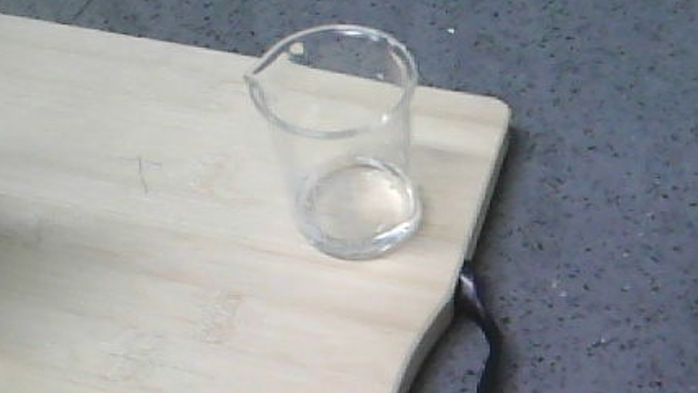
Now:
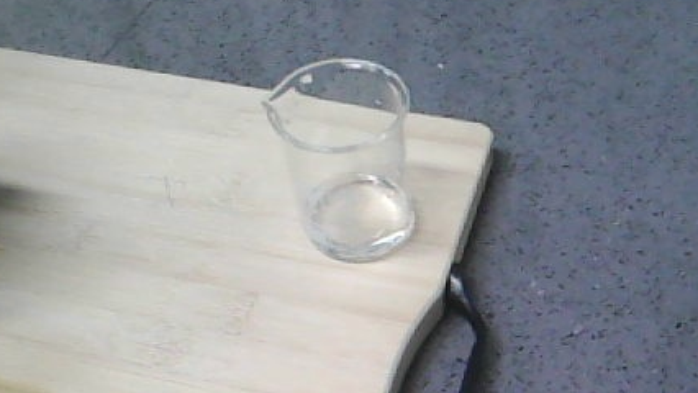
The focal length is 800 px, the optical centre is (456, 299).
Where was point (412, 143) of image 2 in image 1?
[419, 121]
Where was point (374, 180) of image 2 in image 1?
[375, 165]
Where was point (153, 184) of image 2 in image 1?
[125, 165]
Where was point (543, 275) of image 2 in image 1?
[566, 274]
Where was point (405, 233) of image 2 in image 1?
[410, 226]
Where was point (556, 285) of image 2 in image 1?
[580, 286]
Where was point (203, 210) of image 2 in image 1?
[182, 196]
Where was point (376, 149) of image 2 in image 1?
[377, 133]
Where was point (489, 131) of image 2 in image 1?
[506, 108]
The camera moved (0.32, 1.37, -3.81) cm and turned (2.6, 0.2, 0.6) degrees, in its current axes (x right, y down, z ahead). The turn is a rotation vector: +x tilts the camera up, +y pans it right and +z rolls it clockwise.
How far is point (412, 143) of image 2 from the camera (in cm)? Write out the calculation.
Same point in image 1: (419, 121)
Lens distortion: small
Corrected for the turn = (419, 121) rotated by (-2.6, -0.2, -0.6) degrees = (415, 159)
Parallax in y = 159 - 143 = 16 px
Pixels from centre = 159 - 299 = -140 px
Depth = (focal length × move down - pixels from centre × move ahead) / parallax = (800 × 1.37 - (-140) × (-3.81)) / 16 = (1096 - 533.4) / 16 = 562.6 / 16 = 35.2 cm
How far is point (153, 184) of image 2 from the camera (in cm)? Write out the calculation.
Same point in image 1: (125, 165)
Lens distortion: small
Corrected for the turn = (125, 165) rotated by (-2.6, -0.2, -0.6) degrees = (123, 205)
Parallax in x = 123 - 153 = -30 px
Pixels from centre = 123 - 456 = -333 px
Depth = (focal length × move right - pixels from centre × move ahead) / parallax = (800 × 0.32 - (-333) × (-3.81)) / (-30) = (256 - 1268.73) / (-30) = -1012.73 / (-30) = 33.8 cm
